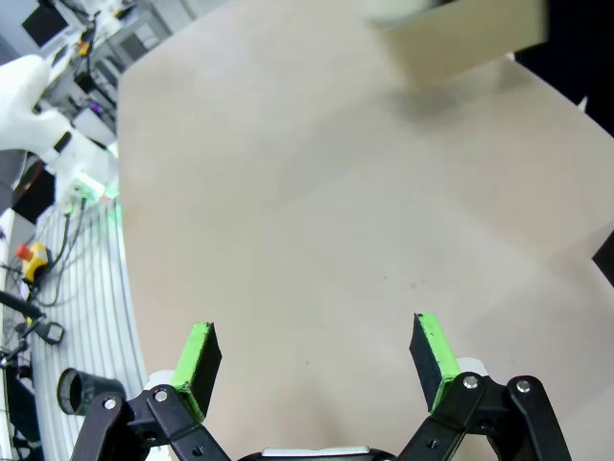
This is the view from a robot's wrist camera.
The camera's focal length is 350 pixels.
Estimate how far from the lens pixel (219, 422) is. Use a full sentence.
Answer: In this image, the depth of pixel (219, 422) is roughly 298 mm.
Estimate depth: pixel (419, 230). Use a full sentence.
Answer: In camera coordinates, pixel (419, 230) has a depth of 322 mm.
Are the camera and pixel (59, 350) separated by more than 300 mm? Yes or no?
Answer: Yes
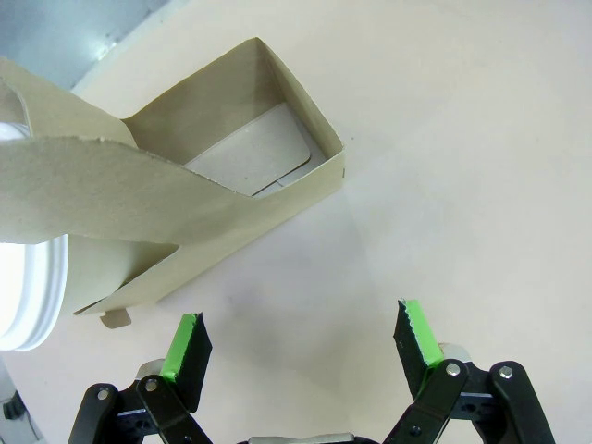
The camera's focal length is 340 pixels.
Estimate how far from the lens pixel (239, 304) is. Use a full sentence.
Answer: In this image, the depth of pixel (239, 304) is roughly 243 mm.
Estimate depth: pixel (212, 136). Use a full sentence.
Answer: In camera coordinates, pixel (212, 136) has a depth of 244 mm.
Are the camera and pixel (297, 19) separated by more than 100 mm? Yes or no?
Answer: Yes
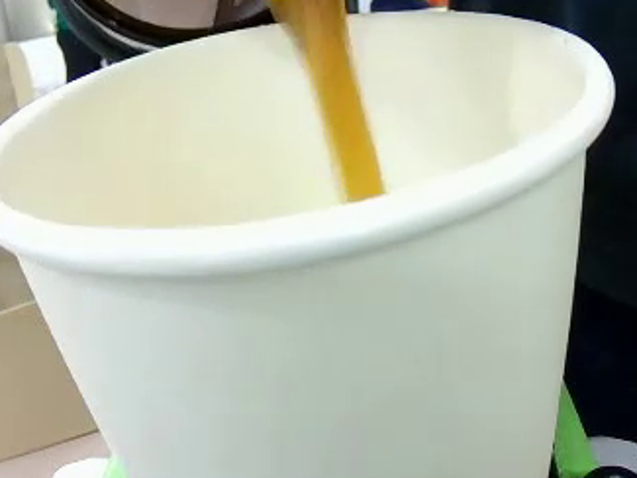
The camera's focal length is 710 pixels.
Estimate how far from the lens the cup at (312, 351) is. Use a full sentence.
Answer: In this image, the depth of the cup at (312, 351) is roughly 65 mm.
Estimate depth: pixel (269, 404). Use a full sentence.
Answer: In camera coordinates, pixel (269, 404) has a depth of 68 mm.
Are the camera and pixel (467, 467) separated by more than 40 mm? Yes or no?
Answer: Yes
